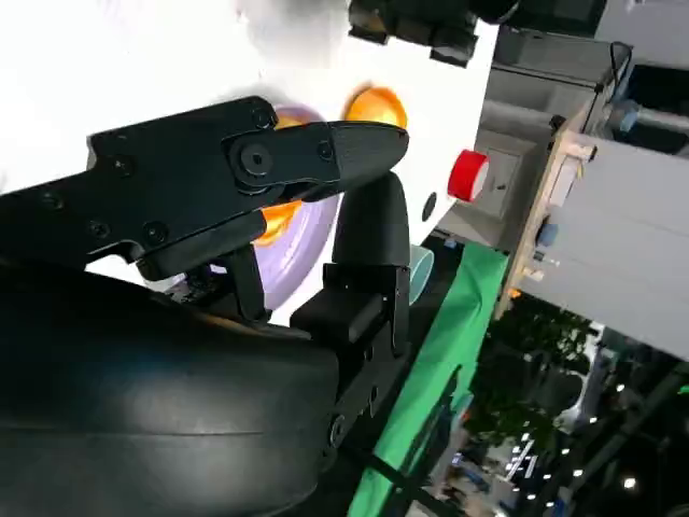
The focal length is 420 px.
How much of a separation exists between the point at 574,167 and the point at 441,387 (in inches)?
58.79

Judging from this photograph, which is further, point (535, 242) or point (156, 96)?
point (535, 242)

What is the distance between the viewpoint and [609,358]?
184.04 inches

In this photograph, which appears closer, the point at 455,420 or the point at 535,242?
the point at 455,420

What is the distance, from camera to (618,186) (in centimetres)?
202.9

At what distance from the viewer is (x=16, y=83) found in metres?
0.189

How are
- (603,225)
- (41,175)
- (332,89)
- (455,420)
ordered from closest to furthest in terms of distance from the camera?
(41,175)
(332,89)
(455,420)
(603,225)

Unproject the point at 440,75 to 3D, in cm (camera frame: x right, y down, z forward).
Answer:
(13.3, -26.0, 58.5)

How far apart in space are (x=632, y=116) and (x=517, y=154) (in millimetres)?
776

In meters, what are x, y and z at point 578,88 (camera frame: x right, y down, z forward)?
(1.203, -0.895, 2.154)

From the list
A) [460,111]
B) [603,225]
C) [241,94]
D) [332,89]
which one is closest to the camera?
[241,94]

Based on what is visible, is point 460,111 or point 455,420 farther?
point 455,420

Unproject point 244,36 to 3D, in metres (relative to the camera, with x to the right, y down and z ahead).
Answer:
(-0.068, -0.153, 0.284)

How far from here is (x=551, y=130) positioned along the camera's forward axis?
1975mm

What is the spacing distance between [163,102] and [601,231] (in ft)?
7.990

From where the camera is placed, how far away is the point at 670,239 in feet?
6.726

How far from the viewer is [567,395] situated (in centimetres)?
216.4

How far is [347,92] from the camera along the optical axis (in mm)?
412

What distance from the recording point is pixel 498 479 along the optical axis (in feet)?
15.991

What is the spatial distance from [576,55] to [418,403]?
2.219m

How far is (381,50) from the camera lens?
435 mm

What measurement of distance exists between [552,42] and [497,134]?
0.760 metres

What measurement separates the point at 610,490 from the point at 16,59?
19.185ft
